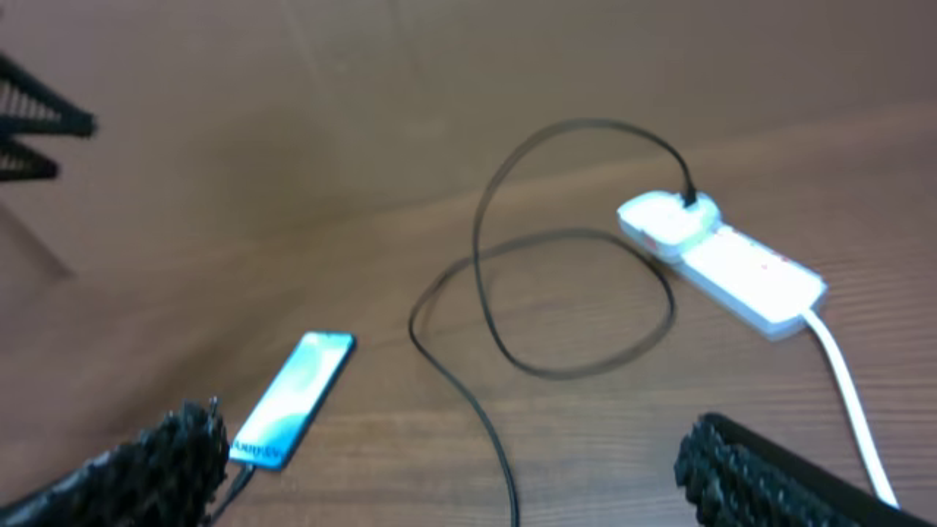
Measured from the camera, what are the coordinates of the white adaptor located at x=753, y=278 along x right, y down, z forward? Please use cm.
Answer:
[24.5, 1.5, 40.0]
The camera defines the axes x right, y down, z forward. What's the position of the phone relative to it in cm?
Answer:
[-18.9, 17.2, 45.8]
